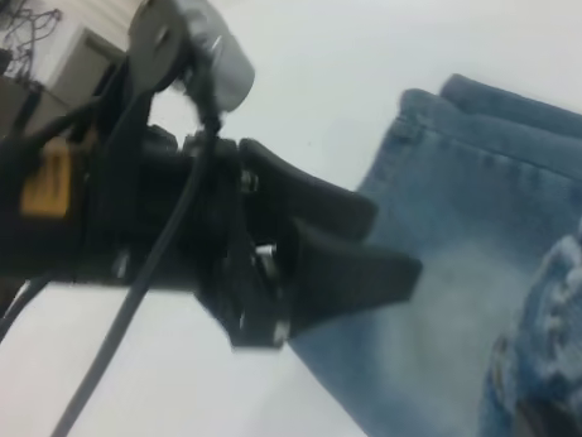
farther target (the point at (398, 238), the point at (63, 323)): The point at (63, 323)
camera range to the point at (456, 305): 15.9 in
distance the point at (63, 323) to the point at (340, 422): 16.6 in
the point at (439, 121) distance from lens: 18.7 in
straight-line distance the point at (32, 378) to the point at (456, 305): 20.5 in
sensor-to-point at (340, 422) distance: 17.1 in
the point at (552, 121) z-depth: 16.2 in
